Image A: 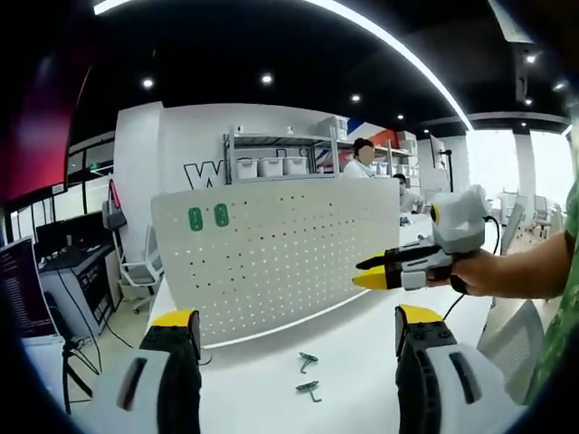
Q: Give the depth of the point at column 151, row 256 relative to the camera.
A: 4.7 feet
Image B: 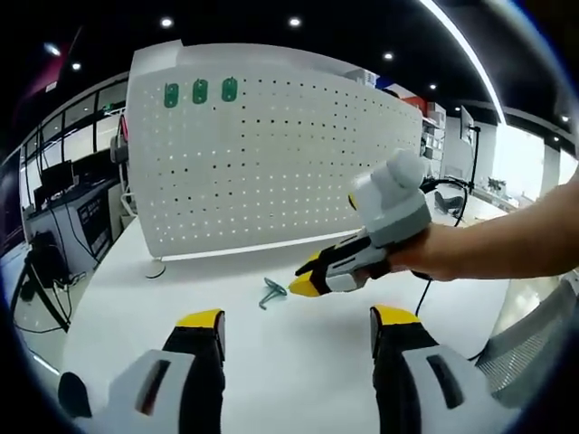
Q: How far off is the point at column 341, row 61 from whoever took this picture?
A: 7.8 feet
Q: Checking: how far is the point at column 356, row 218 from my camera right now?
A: 1.5 feet
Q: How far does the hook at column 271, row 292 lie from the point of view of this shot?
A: 0.9 feet
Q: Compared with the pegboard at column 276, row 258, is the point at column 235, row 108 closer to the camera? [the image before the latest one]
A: No
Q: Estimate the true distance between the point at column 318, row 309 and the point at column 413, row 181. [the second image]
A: 0.7 feet
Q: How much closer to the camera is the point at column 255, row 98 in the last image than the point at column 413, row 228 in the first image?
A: 3.2 feet
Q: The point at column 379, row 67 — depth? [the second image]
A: 8.1 feet
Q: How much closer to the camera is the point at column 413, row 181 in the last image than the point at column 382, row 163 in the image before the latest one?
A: 10.6 feet
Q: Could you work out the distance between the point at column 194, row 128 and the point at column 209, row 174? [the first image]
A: 2.4 feet
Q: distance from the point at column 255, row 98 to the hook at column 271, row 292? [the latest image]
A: 1.1 feet
